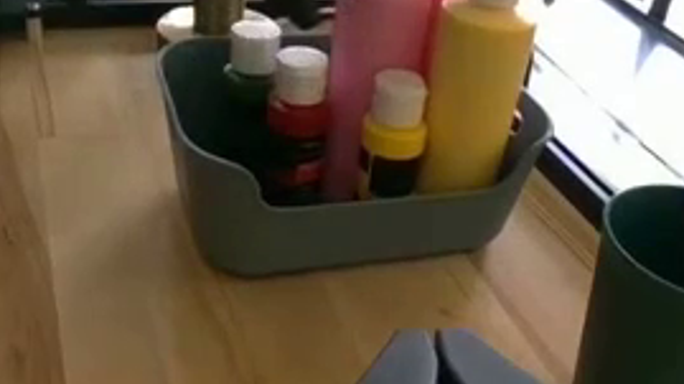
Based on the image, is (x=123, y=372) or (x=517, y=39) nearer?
(x=123, y=372)

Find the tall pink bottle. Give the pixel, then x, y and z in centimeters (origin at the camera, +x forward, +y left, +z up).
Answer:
[385, 49], at (43.4, -2.3, 7.4)

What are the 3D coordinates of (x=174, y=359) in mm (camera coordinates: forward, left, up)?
(384, 78, -78)

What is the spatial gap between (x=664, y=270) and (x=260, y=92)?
0.753 ft

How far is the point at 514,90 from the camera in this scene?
0.430 metres

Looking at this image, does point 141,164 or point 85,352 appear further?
point 141,164

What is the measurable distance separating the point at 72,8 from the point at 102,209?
264mm

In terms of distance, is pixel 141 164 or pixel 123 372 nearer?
pixel 123 372

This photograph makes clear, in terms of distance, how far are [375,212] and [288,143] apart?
63 millimetres

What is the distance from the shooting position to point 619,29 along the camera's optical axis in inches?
126.21

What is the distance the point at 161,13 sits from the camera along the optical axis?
0.706m

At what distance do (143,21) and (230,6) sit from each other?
0.336 ft

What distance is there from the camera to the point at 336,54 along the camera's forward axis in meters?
0.450

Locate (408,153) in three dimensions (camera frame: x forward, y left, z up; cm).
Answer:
(43.3, -3.5, 2.0)

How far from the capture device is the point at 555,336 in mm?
426

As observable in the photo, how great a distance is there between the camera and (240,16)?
2.137 ft

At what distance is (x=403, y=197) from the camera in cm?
44.9

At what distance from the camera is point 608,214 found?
0.333 m
